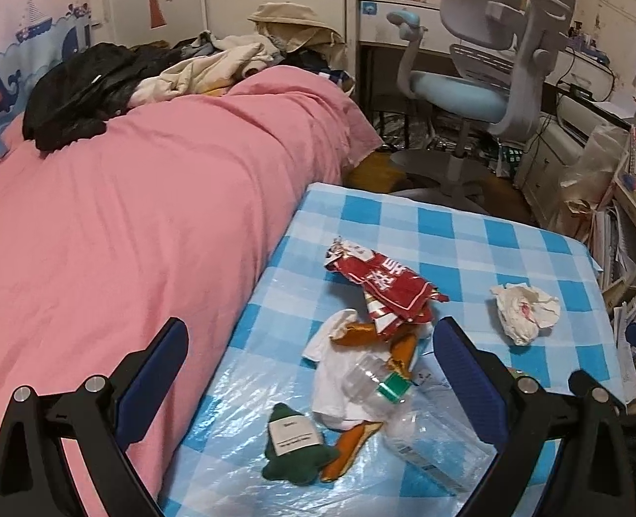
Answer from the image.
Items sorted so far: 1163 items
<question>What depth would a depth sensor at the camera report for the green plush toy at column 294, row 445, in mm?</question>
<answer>201 millimetres</answer>
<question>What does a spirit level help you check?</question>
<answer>It helps you check whether a surface is level or upright.</answer>
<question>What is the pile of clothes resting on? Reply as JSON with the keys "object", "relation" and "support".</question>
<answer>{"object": "pile of clothes", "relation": "on", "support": "bed"}</answer>
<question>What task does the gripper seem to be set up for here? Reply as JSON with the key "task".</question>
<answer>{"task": "picking up or clearing the clutter on the table"}</answer>
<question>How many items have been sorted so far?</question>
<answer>So far, 1163 items have been sorted.</answer>
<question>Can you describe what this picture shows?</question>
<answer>Dark gripper jaws reach toward a cluttered table with a checked cover, beside a bed with a pink cover and a swivel chair at a desk.</answer>
